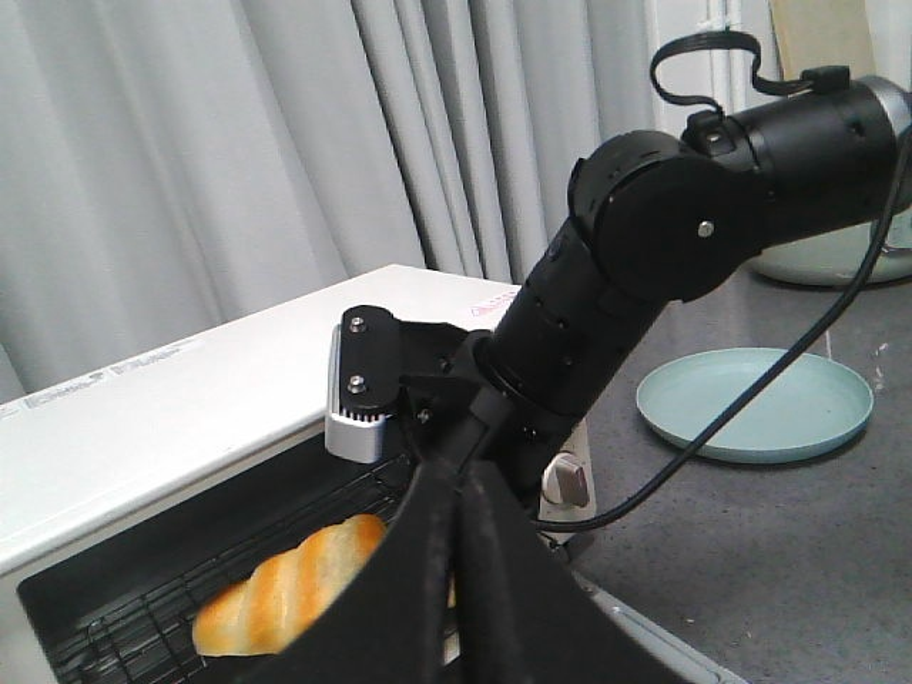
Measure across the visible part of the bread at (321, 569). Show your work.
True span ≈ 11.8 cm
Opposite edges: (205, 655), (385, 523)
Span in the image = √((385 − 205)² + (655 − 523)²) = 223 px
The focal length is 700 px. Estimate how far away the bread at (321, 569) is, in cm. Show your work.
Distance from the camera = focal length × true span / span in the image = 700 × 11.8 / 223 = 37.0 cm
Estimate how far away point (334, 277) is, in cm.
69.3
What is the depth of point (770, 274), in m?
0.891
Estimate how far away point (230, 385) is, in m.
0.400
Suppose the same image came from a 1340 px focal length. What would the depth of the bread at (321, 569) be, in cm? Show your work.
Distance from the camera = focal length × true span / span in the image = 1340 × 11.8 / 223 = 70.9 cm
